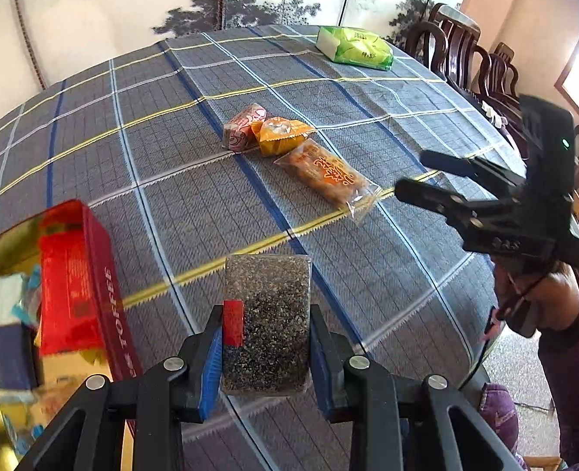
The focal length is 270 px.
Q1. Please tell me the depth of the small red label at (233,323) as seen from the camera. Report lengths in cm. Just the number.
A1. 9.6

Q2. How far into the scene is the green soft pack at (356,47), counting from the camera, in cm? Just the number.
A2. 39.4

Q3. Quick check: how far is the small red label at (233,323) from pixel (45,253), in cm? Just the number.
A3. 18.4

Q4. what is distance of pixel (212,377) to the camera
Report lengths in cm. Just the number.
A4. 7.4

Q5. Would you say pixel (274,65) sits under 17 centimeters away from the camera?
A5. Nope.

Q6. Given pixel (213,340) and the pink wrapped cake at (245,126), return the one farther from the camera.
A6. pink wrapped cake at (245,126)

